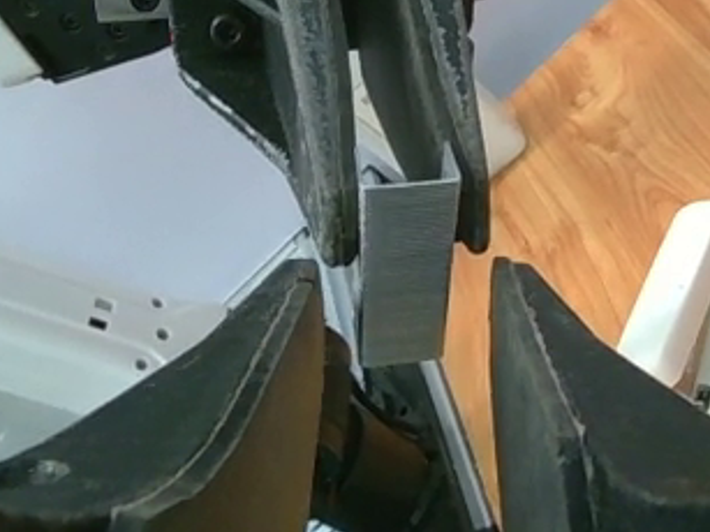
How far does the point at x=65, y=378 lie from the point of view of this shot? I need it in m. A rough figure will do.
Estimated at 0.45 m.

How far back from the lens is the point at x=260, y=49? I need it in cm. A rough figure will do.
Close to 18 cm.

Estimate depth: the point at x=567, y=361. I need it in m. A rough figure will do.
Approximately 0.10 m.

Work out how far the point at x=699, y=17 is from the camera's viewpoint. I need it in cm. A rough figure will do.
The depth is 60 cm.

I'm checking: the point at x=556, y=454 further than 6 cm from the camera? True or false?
true

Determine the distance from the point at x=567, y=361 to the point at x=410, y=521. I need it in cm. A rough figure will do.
Around 46 cm, point to point.

